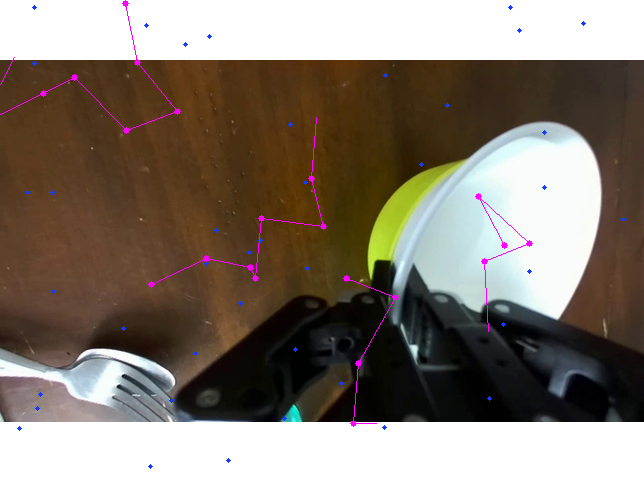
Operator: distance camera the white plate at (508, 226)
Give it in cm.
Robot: 20 cm.
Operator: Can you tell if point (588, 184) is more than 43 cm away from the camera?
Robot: No.
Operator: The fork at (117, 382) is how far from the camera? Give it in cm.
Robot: 21 cm.
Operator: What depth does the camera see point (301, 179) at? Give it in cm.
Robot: 21 cm.
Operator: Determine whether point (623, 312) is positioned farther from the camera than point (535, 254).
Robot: Yes.
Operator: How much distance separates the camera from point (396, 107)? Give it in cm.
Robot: 21 cm.
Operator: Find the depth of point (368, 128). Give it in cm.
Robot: 21 cm.
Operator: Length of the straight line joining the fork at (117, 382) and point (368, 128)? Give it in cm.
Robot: 20 cm.
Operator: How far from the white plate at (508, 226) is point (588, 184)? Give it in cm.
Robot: 4 cm.
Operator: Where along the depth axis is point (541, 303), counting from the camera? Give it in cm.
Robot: 21 cm.
